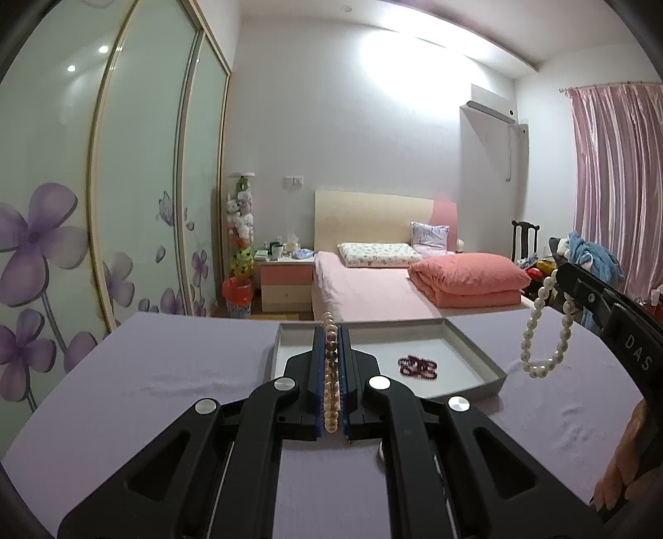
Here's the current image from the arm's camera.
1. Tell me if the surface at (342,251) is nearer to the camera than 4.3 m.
yes
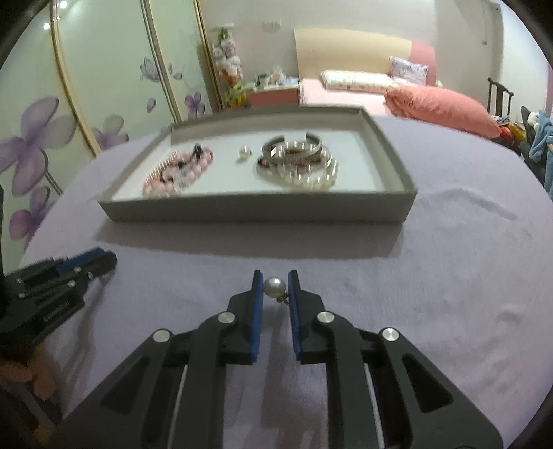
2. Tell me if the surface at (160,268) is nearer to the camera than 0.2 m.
yes
